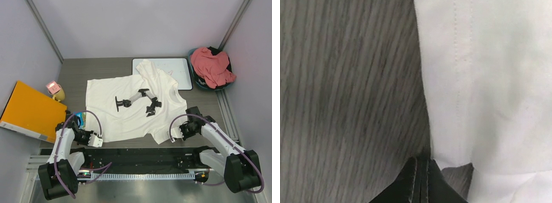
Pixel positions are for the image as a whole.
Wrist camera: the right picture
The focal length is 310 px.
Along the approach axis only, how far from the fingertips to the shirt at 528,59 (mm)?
The shirt at 528,59 is 22 mm ahead.

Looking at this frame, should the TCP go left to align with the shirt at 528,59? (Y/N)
N.

